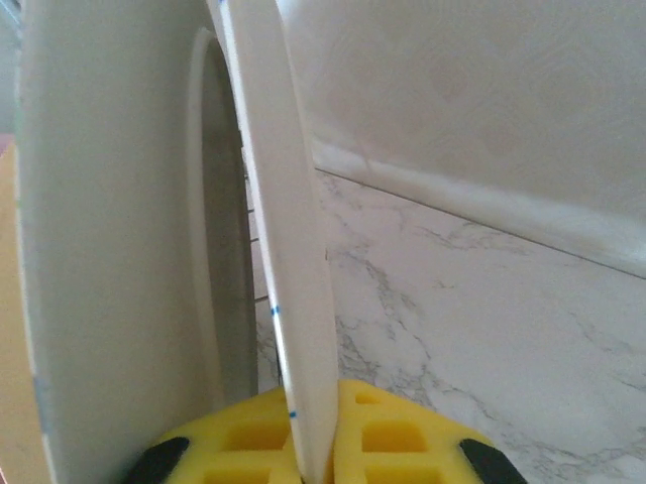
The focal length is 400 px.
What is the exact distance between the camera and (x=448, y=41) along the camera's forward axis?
217 millimetres

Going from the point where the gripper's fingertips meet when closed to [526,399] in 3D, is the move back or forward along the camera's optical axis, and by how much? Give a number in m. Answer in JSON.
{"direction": "forward", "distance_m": 0.134}

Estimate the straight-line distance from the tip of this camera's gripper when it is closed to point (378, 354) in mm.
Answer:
183

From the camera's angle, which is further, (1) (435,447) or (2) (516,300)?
(2) (516,300)

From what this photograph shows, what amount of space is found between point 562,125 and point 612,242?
90 millimetres

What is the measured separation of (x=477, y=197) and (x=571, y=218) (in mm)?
63

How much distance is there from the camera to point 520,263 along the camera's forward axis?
28.2cm

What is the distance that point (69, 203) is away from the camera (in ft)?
0.198

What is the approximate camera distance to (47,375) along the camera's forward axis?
0.055 m

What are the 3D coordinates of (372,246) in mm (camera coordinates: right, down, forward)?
(41, 1, 327)

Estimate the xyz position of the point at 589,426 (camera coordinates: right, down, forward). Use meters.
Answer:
(0.144, 0.097, 0.211)

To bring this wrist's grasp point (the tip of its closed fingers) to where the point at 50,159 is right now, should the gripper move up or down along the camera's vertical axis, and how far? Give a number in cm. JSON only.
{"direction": "up", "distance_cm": 4.9}

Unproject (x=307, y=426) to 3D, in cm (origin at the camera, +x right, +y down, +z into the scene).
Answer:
(-0.2, 2.6, 5.8)

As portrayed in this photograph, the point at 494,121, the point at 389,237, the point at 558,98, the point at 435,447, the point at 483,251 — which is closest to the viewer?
the point at 435,447

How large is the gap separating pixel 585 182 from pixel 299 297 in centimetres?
23.3

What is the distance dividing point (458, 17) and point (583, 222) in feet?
0.486

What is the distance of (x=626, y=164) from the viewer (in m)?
0.206

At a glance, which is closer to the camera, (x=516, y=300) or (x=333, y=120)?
(x=516, y=300)

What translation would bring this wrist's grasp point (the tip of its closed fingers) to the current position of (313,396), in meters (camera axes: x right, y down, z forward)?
(-0.002, -0.013, -0.033)

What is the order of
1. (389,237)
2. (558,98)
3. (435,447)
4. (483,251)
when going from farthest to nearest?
(389,237)
(483,251)
(558,98)
(435,447)

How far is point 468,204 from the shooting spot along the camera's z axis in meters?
0.305

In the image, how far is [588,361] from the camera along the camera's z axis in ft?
0.757

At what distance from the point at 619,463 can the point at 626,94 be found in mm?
181

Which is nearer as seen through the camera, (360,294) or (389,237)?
(360,294)

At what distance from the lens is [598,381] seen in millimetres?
223

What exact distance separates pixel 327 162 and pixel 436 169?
123 mm

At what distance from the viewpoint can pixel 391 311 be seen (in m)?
0.286
